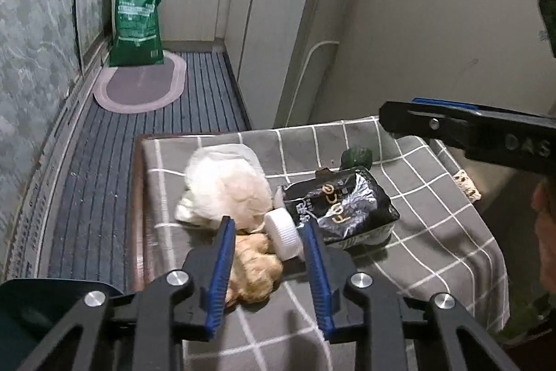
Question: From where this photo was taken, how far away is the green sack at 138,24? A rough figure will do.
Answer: 42 inches

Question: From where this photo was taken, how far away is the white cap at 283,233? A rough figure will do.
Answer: 6 inches

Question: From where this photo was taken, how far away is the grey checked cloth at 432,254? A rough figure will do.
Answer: 7 inches

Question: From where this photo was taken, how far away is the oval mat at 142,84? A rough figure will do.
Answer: 42 inches

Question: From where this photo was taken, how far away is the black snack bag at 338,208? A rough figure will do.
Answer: 7 inches

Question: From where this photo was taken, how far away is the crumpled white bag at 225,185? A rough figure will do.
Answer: 7 inches

